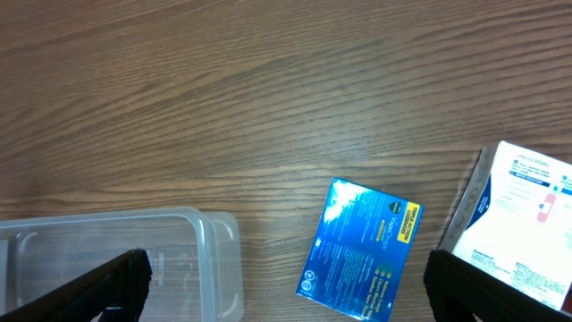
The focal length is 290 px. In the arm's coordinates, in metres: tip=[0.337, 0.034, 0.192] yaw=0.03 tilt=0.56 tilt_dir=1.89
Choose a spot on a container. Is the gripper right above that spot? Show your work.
Container: pixel (54, 247)
Going straight down, the gripper lands at: (318, 218)
Error right in the image ~ -0.323 m
Error up in the image ~ -0.044 m
Image right, in the arm's axes = (cos(yaw), sin(yaw)) = (cos(0.03), sin(0.03)) = (1.000, 0.030)
Image up, in the arm's axes = (-sin(yaw), cos(yaw)) = (-0.030, 1.000)
Move = error right * image right + error up * image up = -0.323 * (1.000, 0.030) + (-0.044) * (-0.030, 1.000) = (-0.322, -0.054) m
Target = tip + move = (0.337, 0.034) + (-0.322, -0.054) = (0.015, -0.020) m
Length of the move = sqrt((-0.322)**2 + (-0.054)**2) = 0.326 m
Lined up (within 0.02 m)? 0.326 >= 0.02, so no
